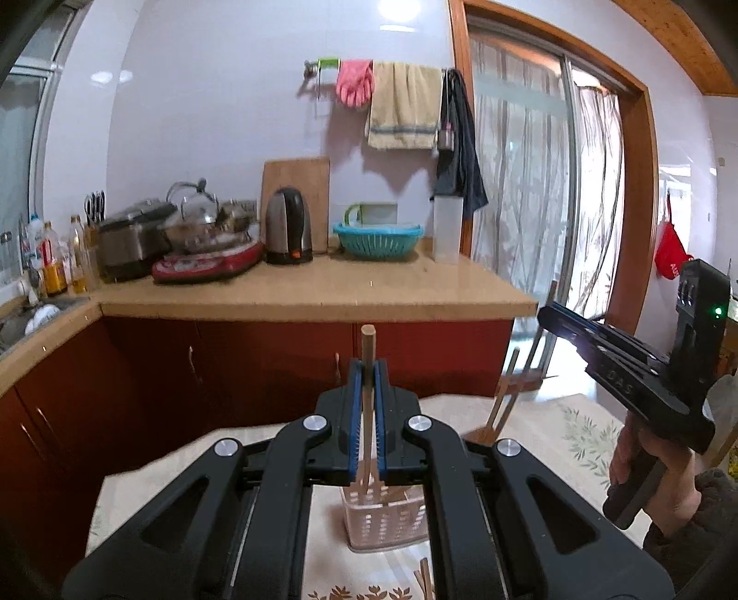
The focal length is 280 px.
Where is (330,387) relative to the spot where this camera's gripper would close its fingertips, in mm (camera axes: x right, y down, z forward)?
(-87, 171, 498)

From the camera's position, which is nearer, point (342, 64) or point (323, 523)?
point (323, 523)

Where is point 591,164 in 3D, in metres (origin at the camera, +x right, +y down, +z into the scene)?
(1.386, -0.833, 1.207)

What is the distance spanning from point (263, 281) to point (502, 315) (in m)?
0.565

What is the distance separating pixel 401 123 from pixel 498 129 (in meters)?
0.673

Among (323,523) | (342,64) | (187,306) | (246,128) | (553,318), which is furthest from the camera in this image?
(246,128)

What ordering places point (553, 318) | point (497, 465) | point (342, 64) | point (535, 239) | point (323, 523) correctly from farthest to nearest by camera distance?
point (535, 239) > point (342, 64) > point (323, 523) > point (553, 318) > point (497, 465)

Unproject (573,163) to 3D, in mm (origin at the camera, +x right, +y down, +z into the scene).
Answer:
(1103, -724, 1099)

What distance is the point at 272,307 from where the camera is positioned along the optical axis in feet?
1.766

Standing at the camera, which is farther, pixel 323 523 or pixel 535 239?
pixel 535 239

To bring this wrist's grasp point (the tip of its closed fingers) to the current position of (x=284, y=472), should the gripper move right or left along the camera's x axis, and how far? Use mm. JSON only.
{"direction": "left", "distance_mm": 20}

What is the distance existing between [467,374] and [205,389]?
661 millimetres

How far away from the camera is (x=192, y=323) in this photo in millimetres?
558

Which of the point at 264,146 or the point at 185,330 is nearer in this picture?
the point at 185,330

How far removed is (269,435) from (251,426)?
25.6 cm

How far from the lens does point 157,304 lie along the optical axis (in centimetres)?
52.7

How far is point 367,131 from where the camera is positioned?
88.7 centimetres

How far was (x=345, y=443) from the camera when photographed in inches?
2.92

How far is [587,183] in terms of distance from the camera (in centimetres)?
124.4

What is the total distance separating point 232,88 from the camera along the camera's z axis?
83.0 centimetres

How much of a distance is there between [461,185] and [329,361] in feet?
2.471

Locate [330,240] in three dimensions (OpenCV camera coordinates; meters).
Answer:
(-0.138, -0.211, 1.027)

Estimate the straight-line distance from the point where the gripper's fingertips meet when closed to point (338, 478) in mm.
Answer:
67

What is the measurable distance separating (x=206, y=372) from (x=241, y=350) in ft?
0.437

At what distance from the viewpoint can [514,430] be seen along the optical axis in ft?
1.454

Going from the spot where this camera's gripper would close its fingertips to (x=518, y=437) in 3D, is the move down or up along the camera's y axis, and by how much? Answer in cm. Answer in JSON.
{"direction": "down", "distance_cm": 22.2}

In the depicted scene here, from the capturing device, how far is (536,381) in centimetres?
144.9
